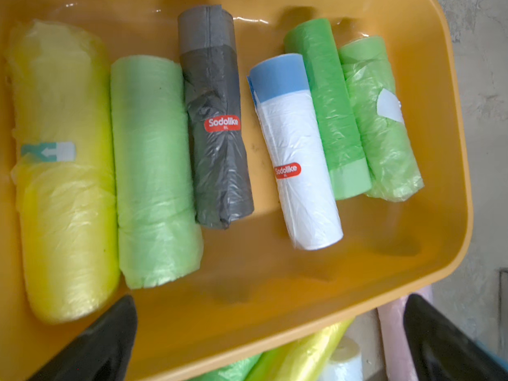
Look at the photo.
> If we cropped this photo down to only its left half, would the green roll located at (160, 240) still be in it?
yes
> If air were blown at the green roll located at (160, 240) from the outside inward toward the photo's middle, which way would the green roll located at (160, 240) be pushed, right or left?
right
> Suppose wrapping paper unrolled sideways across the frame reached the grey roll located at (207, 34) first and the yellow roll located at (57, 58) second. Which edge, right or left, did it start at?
right
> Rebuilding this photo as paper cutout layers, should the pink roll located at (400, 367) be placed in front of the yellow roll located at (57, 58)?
no
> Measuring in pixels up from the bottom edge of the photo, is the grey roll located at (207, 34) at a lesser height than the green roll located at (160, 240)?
no
